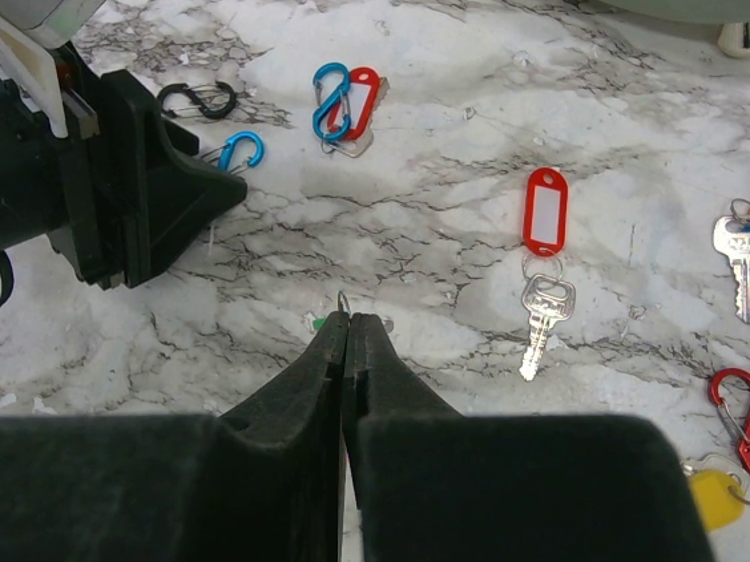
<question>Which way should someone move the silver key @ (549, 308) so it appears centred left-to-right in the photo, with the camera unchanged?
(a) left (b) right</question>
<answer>a</answer>
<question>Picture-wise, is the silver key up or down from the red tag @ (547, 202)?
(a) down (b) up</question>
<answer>a</answer>
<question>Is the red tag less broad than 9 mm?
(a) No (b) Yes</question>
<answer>a</answer>
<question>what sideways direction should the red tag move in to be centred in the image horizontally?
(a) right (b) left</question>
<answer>b</answer>
